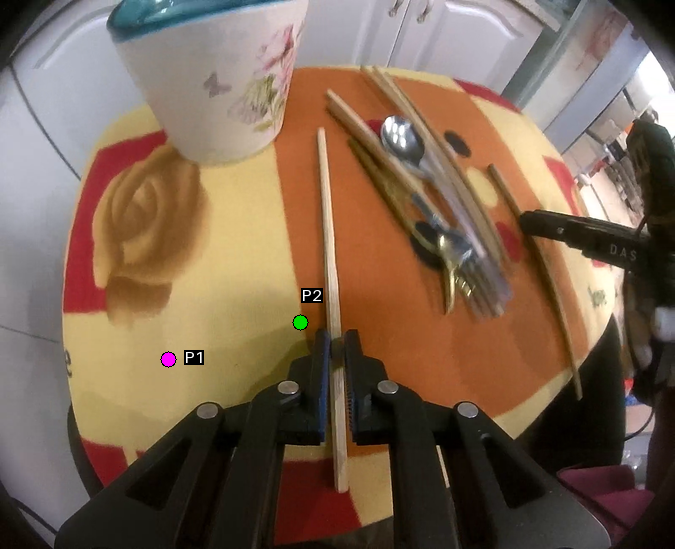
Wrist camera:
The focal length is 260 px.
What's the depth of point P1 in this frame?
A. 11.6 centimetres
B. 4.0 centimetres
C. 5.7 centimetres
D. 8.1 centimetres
A
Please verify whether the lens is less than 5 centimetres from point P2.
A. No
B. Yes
A
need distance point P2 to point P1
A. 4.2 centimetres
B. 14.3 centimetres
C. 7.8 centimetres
C
